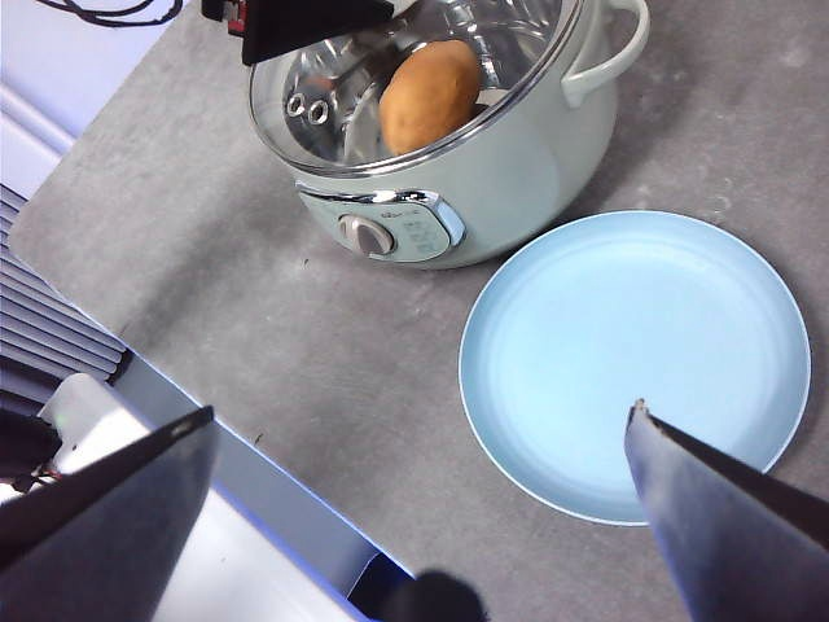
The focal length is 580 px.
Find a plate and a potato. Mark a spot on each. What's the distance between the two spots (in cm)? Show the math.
Plate: pixel (635, 364), depth ≈ 36.7 cm
Potato: pixel (428, 95), depth ≈ 40.2 cm
Gap across the image ≈ 22.4 cm
Depth gap = 40.2 − 36.7 = 3.5 cm
Straight-line distance = √(gap across the image² + depth gap²) = √(22.4² + 3.5²) = 22.7 cm
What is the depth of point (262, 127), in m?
0.403
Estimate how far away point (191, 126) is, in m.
0.677
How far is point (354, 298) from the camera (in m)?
0.480
